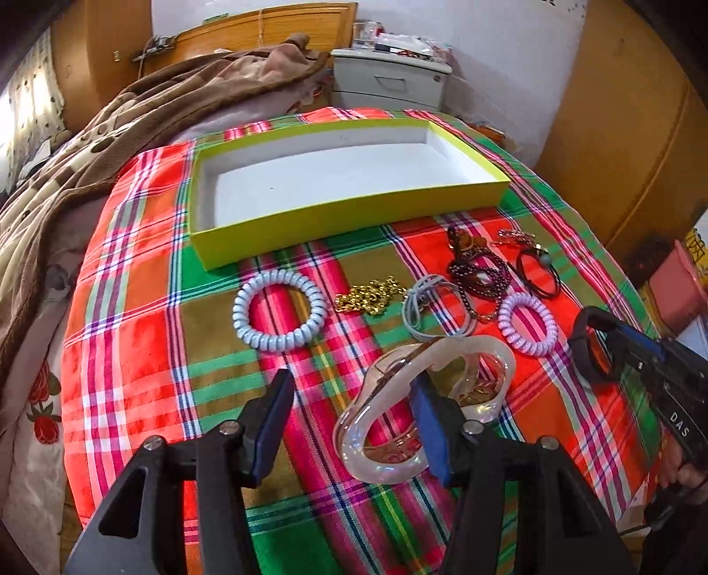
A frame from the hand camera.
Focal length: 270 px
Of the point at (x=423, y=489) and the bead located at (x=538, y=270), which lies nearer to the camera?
The point at (x=423, y=489) is closest.

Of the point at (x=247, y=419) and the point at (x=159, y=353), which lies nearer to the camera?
The point at (x=247, y=419) is closest.

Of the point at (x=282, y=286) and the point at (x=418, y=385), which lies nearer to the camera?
The point at (x=418, y=385) is closest.

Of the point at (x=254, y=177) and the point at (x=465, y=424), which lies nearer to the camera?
The point at (x=465, y=424) is closest.

